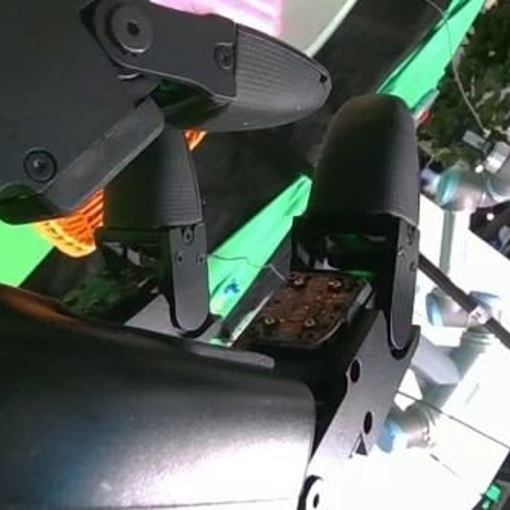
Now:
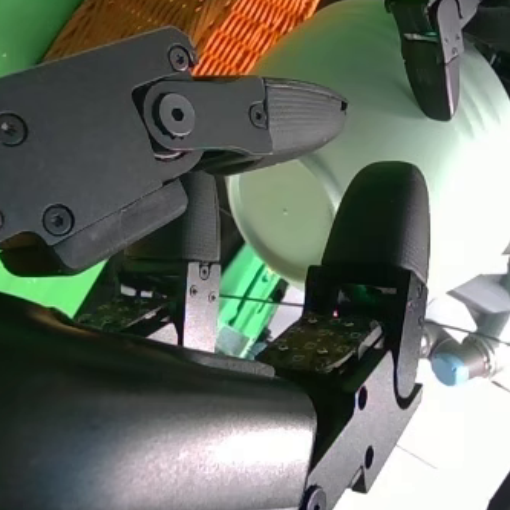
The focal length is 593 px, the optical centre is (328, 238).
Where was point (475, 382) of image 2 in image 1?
[413, 452]
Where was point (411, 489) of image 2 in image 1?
out of view
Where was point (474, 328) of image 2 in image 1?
[419, 397]
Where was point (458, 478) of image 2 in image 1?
out of view
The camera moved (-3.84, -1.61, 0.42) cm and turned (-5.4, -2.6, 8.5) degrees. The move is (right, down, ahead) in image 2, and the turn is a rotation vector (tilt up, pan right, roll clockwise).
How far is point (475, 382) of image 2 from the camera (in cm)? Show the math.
In image 1: (413, 452)
Lens distortion: small
With the camera's turn undone = (413, 452) rotated by (5.4, 2.6, -8.5) degrees = (464, 376)
Parallax in x = 464 - 475 = -11 px
Pixels from centre = 464 - 328 = 136 px
Depth = (focal length * move right - pixels from centre * move ahead) / parallax = (593 * (-3.84) - 136 * 0.42) / (-11) = (-2277.12 - 57.12) / (-11) = -2334.24 / (-11) = 212.2 cm
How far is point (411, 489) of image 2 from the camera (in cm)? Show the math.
In image 1: out of view, so can't triangulate
Estimated depth ~ 206.7 cm
